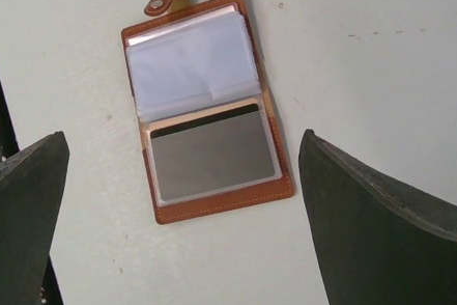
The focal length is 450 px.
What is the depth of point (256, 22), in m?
0.344
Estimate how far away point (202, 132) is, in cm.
33.1
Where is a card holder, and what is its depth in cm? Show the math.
Position in the image: (213, 155)
Endpoints: (138, 114), (265, 86)
Apparent span = sqrt((265 - 138)**2 + (114 - 86)**2) = 130 px
Physical span ~ 9.8 cm
Distance from the camera = focal length * physical span / apparent span = 450 * 9.8 / 130 = 33.9 cm
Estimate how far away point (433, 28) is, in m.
0.308
